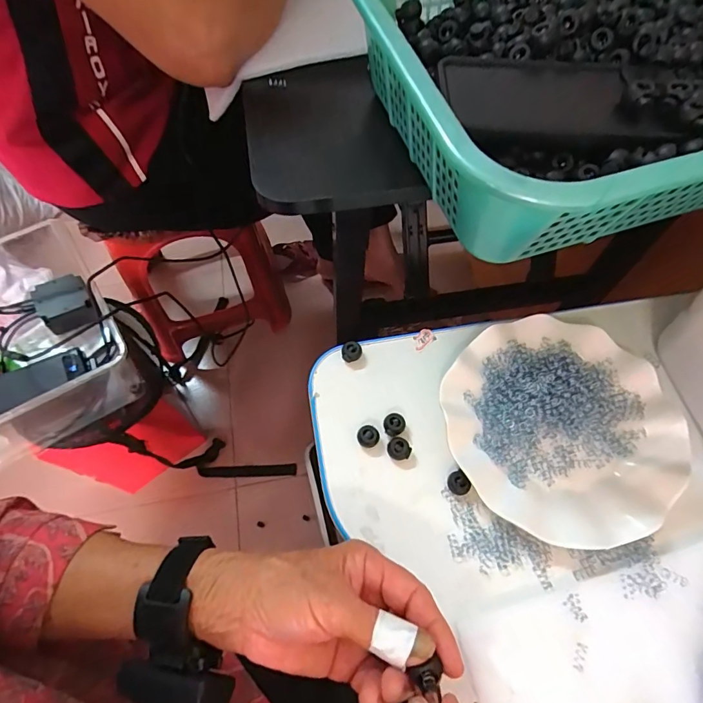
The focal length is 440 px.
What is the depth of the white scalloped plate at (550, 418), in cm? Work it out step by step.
Endpoints: (446, 434), (689, 434)
True size ~ 19.8 cm
Size in pixels = 689 - 446 = 243 px
Distance = focal length * true size / size in pixels = 440 * 19.8 / 243 = 35.9 cm
